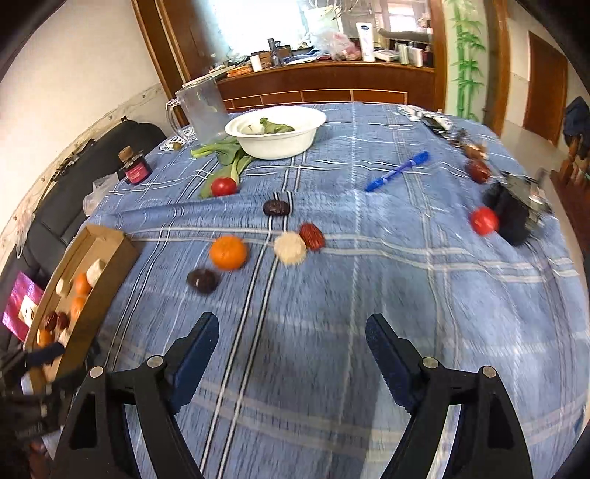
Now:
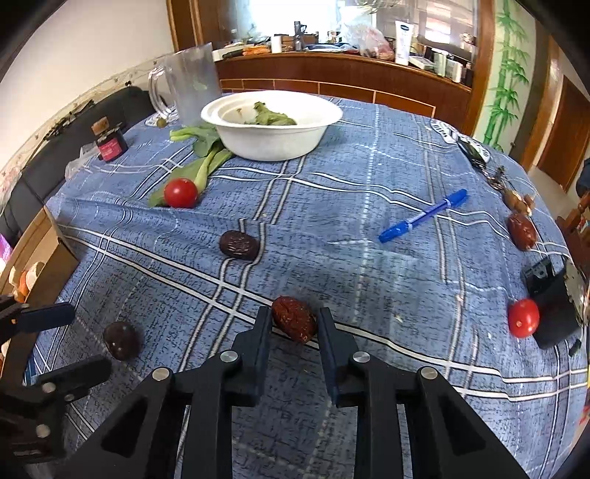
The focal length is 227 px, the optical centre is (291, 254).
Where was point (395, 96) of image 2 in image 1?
[369, 90]
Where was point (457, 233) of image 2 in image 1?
[421, 179]
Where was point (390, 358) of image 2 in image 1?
[386, 250]
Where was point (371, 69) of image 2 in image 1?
[344, 70]
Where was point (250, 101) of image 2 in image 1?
[255, 118]
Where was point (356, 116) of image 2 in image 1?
[337, 116]
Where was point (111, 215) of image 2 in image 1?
[162, 216]
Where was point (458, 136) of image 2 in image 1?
[422, 114]
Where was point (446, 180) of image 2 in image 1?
[411, 148]
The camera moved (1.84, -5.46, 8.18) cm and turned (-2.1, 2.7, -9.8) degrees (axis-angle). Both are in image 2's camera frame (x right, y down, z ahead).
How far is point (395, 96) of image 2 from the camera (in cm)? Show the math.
Match in image 1: (369, 90)
Lens distortion: too large to triangulate
Estimated depth ≈ 53.5 cm
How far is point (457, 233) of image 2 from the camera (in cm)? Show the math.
Match in image 1: (421, 179)
Lens distortion: too large to triangulate
Estimated depth ≈ 15.9 cm
